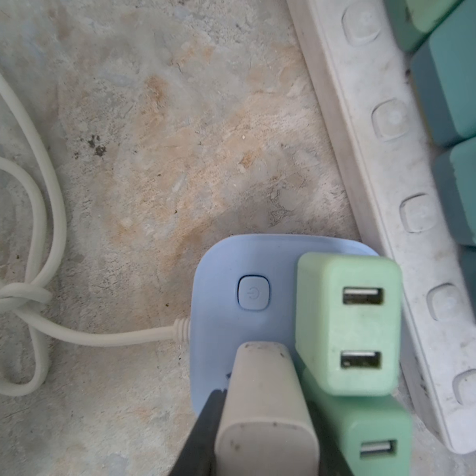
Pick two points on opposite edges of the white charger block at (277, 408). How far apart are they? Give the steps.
Actual size ≈ 2.3 cm
Endpoints: (223, 408), (307, 408)
Apparent size = 307 - 223 = 84 px
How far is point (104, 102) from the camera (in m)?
0.144
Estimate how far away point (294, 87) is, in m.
0.145
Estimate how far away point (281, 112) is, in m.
0.146
